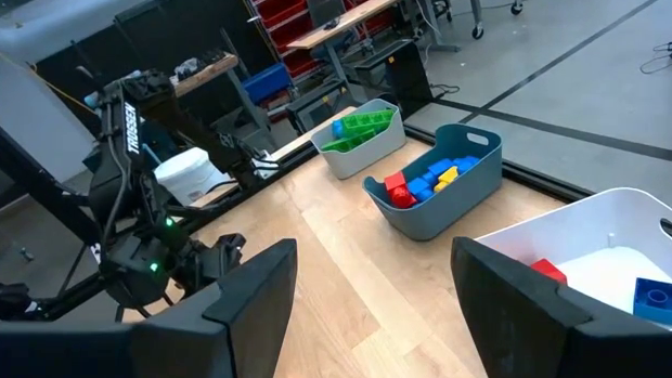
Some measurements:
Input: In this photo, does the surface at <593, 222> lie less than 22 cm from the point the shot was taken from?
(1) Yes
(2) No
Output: 2
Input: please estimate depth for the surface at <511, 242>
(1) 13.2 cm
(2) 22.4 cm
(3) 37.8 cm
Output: 3
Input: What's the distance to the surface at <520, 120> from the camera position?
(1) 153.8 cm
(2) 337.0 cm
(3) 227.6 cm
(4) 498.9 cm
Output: 3
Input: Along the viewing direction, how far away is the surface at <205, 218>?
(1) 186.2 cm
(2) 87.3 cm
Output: 2
